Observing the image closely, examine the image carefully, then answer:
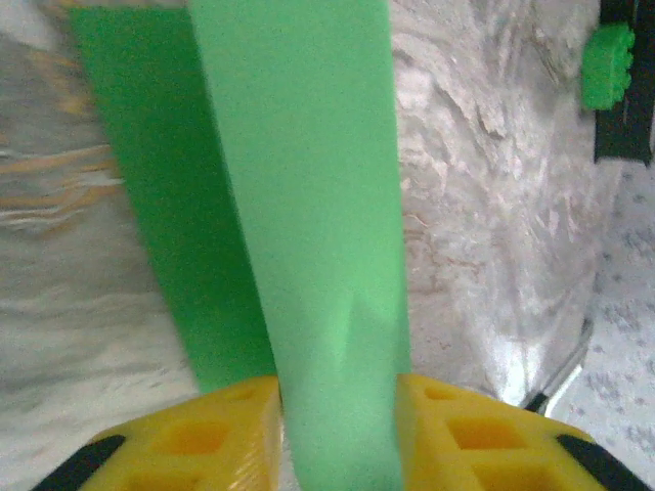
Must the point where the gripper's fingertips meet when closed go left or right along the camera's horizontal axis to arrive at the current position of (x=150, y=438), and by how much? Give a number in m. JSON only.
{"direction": "left", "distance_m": 0.030}

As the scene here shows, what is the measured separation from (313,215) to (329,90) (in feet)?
0.086

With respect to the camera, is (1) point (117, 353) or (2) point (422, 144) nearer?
(1) point (117, 353)

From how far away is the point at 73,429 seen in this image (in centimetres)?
9.7

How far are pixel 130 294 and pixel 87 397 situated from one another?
0.090ft

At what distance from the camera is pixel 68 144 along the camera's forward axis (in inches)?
3.25

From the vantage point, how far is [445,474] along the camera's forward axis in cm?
5.6

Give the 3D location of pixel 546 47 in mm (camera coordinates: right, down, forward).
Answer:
(128, -119, 238)

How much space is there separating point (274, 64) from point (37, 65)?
1.79 inches

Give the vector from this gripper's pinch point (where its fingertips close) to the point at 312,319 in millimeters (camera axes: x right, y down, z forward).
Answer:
(-6, -18, 0)

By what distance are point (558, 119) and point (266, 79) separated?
27.4cm

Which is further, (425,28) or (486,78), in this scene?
(486,78)

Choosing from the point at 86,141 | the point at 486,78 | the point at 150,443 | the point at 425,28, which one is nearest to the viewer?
the point at 150,443

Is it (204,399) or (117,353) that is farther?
(117,353)

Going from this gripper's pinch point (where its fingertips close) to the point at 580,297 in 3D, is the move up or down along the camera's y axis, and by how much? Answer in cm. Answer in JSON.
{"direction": "down", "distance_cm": 2.7}

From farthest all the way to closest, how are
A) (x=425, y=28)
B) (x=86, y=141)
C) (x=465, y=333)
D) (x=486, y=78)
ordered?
(x=465, y=333), (x=486, y=78), (x=425, y=28), (x=86, y=141)

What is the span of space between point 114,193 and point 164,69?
0.031m

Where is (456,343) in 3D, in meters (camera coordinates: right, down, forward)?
(0.078, 0.061, 0.251)

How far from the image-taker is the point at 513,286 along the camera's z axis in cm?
30.1

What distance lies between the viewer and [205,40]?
0.231 feet

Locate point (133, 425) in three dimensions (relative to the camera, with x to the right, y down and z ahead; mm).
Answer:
(-34, 30, 68)

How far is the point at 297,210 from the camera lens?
3.41 inches

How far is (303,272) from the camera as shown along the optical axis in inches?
3.54

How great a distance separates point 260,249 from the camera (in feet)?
0.282

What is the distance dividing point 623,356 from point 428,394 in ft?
2.188

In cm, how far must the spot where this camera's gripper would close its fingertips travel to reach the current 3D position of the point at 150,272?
5.6

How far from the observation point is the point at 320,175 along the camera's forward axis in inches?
3.42
